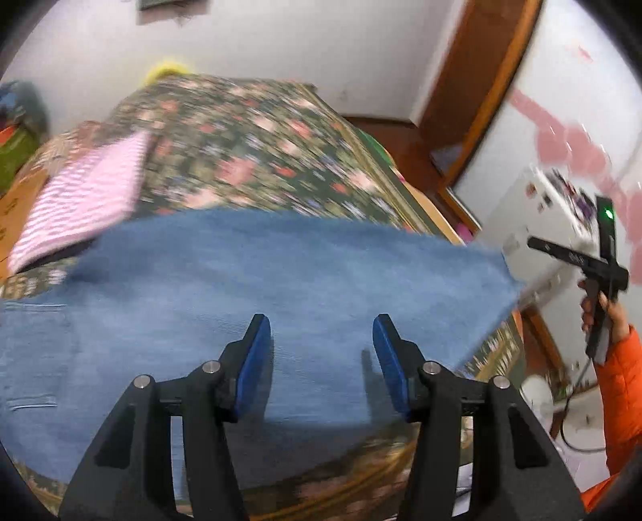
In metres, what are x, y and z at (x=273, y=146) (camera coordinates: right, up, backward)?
(-0.082, 0.189, -0.379)

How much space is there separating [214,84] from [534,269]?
1198 millimetres

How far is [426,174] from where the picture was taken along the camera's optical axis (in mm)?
1551

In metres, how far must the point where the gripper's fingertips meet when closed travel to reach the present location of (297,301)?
0.040

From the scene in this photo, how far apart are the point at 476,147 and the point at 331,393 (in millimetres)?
1407

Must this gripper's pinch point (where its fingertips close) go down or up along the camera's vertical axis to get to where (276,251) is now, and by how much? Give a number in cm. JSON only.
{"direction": "up", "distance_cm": 4.1}

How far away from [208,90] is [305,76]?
1.161 metres

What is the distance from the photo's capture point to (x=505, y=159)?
2.989 feet

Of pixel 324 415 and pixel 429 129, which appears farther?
pixel 429 129

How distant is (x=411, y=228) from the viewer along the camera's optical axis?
14.34 inches

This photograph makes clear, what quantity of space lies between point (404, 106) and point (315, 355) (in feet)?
7.982

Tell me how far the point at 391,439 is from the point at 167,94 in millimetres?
799

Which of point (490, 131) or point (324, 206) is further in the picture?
point (490, 131)

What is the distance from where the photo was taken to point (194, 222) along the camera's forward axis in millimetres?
175

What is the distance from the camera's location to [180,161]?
1.044 ft

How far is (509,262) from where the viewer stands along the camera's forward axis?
74.0cm

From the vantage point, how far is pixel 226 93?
50.5 cm

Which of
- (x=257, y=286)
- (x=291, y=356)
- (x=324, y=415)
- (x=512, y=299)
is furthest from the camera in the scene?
(x=512, y=299)

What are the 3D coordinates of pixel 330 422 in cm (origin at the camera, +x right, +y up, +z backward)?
(0.5, -8.8, -11.1)

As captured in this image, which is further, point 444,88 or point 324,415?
point 444,88

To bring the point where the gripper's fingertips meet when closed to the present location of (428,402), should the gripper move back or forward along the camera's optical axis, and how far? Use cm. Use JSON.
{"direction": "back", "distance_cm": 6.9}

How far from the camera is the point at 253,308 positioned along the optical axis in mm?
152

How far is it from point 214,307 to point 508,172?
4.450 feet

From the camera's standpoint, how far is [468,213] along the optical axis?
1221 mm

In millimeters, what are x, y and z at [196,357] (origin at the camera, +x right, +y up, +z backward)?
(-74, -58, -123)

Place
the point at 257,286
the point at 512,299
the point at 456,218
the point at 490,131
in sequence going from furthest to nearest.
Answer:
the point at 456,218
the point at 490,131
the point at 512,299
the point at 257,286

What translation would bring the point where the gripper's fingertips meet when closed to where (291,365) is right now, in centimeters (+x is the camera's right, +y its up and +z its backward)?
(-1.7, -2.6, 0.0)
